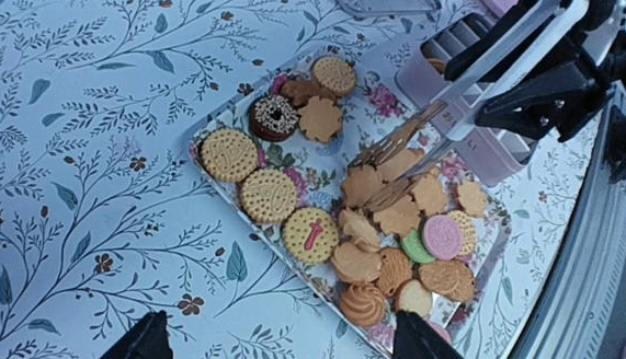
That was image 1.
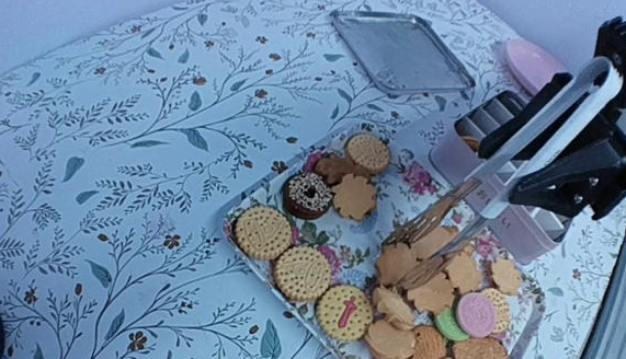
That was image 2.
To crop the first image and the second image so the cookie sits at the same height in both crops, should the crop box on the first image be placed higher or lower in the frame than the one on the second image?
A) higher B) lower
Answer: A
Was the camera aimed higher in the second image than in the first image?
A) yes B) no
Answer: A
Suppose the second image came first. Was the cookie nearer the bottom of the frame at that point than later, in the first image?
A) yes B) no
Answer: A
